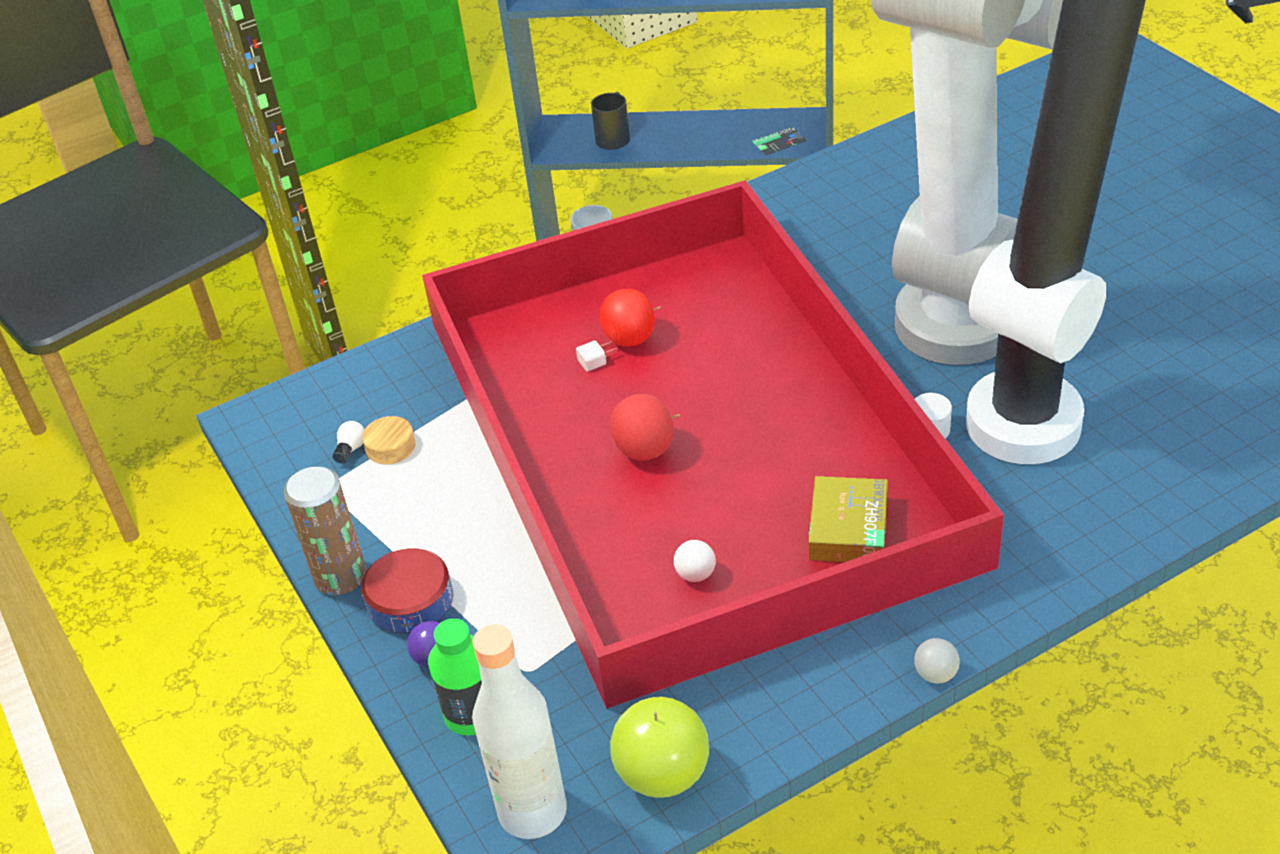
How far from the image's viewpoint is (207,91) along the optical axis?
3324 millimetres

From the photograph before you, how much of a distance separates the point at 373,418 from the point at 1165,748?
127.5 centimetres

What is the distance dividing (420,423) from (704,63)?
7.303ft

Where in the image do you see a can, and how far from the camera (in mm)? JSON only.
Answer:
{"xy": [325, 530], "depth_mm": 1504}

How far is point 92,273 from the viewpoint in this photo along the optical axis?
101.56 inches

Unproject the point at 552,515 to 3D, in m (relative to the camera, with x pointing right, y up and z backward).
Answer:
(-0.089, -0.090, -1.622)

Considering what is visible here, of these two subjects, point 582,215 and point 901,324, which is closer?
point 901,324

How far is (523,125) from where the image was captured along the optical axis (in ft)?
9.445

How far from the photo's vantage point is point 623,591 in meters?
1.541

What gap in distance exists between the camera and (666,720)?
1.337 m

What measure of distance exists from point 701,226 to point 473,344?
31.0cm

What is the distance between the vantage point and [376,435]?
5.579ft

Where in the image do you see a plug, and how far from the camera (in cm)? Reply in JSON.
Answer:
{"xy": [594, 354], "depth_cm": 176.7}

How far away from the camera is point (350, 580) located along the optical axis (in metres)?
1.560

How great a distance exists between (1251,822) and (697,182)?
1.769 meters

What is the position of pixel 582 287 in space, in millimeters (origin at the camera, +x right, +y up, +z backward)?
(-68, 165, -1887)

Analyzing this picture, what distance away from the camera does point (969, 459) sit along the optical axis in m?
1.634

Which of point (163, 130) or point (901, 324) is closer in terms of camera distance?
point (901, 324)

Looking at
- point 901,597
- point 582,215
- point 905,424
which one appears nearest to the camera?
point 901,597
